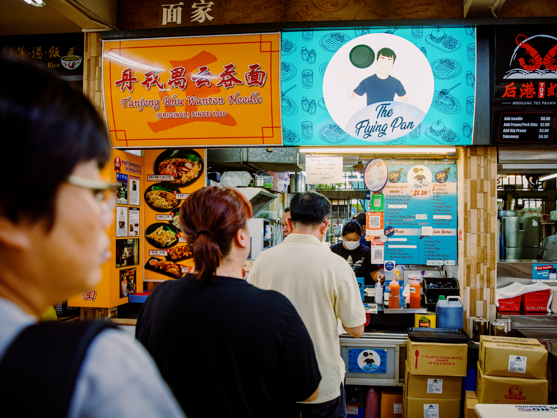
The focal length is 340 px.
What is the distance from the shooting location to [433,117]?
10.7 feet

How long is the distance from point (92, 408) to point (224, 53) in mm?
3509

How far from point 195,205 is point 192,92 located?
253 centimetres

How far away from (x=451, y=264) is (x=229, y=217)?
5.29 m

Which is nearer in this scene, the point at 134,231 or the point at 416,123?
the point at 416,123

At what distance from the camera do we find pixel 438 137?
328 cm

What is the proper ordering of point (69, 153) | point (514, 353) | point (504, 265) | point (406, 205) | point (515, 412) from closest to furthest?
point (69, 153), point (515, 412), point (514, 353), point (504, 265), point (406, 205)

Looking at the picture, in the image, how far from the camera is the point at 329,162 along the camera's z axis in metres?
4.35

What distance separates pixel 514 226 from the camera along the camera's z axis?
8.20 m

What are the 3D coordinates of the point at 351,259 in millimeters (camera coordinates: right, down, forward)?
(1128, 784, 5246)

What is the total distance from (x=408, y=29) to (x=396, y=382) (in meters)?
3.56

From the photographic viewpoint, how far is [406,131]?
3297mm

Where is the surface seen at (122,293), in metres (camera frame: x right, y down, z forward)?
(-1.74, 0.94, 3.78)

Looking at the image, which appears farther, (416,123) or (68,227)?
(416,123)

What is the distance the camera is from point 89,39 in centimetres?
373

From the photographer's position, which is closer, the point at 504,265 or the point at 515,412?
the point at 515,412

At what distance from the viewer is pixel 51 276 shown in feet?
1.65

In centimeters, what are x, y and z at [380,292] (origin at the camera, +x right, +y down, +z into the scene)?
(123, 101, 412)

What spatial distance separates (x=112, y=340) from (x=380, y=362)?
3645 mm

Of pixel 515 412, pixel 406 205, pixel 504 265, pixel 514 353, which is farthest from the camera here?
pixel 406 205

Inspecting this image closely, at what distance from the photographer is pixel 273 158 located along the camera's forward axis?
17.2 ft

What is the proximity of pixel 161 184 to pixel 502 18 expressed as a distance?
155 inches

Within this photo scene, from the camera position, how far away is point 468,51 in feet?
10.6
